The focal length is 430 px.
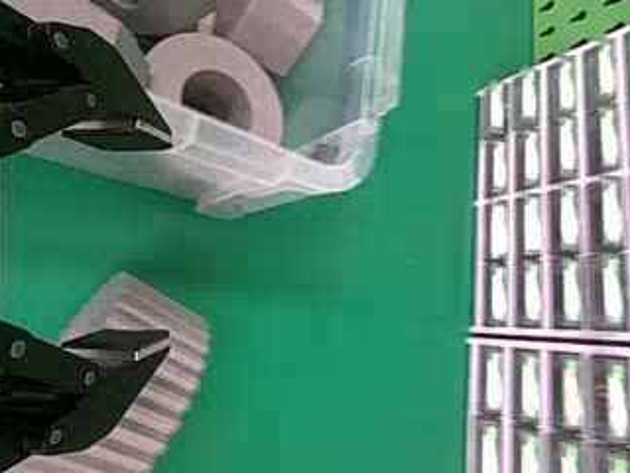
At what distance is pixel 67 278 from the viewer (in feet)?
0.912

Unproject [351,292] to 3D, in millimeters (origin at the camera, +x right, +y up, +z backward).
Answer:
(36, -54, -406)

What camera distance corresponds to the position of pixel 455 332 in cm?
48.7

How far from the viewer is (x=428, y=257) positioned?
18.75 inches

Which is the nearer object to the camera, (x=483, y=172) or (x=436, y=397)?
(x=436, y=397)

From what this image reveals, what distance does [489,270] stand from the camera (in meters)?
0.499

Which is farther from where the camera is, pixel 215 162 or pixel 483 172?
pixel 483 172

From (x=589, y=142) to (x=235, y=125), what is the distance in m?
0.369

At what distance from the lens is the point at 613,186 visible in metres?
0.400

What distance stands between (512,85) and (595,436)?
0.409 metres

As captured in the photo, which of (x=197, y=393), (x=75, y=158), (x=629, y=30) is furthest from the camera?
(x=629, y=30)

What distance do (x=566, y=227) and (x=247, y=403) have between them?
36.3cm

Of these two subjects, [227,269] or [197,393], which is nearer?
[197,393]

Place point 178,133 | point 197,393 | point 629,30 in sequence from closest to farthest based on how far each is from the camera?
point 178,133 < point 197,393 < point 629,30

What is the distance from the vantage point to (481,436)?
453 millimetres

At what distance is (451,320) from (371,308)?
12.7cm

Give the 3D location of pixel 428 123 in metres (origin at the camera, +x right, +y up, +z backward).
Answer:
(0.138, 0.138, -0.507)

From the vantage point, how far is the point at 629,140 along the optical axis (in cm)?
39.8

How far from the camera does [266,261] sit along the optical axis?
0.359m

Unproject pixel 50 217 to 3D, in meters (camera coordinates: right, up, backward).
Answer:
(-0.163, 0.012, -0.277)

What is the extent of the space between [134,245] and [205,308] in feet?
0.220

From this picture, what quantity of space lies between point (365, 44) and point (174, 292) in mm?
212

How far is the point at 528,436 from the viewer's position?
0.412 m
